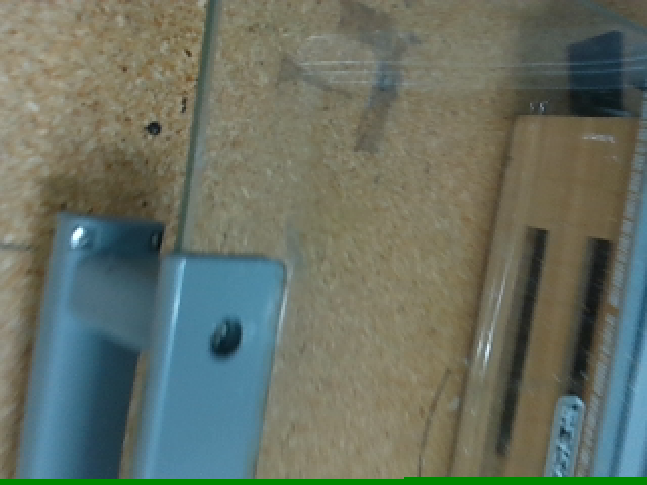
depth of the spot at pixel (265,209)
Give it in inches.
~7.2 inches.
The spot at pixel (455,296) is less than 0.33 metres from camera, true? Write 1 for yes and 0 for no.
1
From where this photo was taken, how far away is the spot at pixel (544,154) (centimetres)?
~24.1 centimetres.
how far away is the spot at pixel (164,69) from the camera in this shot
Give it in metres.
~0.157 metres.
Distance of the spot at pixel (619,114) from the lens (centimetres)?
~22.9 centimetres.
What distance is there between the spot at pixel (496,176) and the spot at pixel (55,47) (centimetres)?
~17.1 centimetres.
